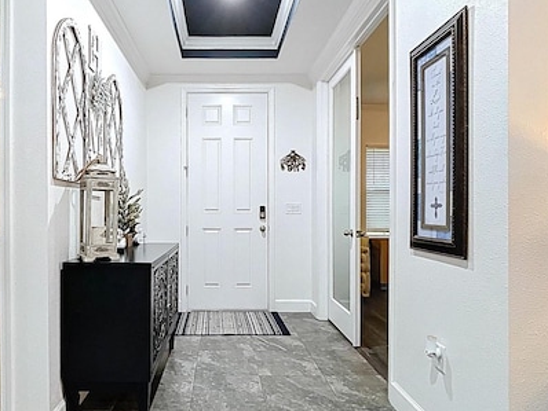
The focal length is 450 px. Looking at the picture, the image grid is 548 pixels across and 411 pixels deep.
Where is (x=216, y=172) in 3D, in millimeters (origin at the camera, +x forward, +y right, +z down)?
(4693, -619, -353)

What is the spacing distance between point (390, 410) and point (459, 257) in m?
1.10

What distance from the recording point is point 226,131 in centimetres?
469

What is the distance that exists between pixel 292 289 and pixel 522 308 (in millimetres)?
3251

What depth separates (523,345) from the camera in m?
1.60

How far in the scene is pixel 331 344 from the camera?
364 centimetres

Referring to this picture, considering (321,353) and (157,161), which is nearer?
(321,353)

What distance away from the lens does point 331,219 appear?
4.29 meters

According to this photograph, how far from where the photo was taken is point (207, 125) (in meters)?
4.67

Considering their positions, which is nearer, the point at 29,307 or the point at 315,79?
the point at 29,307

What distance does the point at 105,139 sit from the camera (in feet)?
9.68

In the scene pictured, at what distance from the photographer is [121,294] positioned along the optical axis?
2.19 metres

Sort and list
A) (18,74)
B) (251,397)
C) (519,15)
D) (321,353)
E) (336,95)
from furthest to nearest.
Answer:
(336,95) → (321,353) → (251,397) → (18,74) → (519,15)

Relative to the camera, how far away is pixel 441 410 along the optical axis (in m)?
2.03

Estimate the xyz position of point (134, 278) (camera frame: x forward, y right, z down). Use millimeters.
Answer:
(2204, -715, 371)

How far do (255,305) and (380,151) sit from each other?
3239 millimetres

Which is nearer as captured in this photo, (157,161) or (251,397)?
(251,397)

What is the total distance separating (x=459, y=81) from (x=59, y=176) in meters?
1.85

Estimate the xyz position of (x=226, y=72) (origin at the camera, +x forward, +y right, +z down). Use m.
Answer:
(4.52, -0.50, -1.37)

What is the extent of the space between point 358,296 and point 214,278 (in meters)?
1.71

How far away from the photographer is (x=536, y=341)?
1.60 metres

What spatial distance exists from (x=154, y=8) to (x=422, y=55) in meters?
1.89

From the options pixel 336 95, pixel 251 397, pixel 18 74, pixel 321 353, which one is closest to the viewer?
pixel 18 74
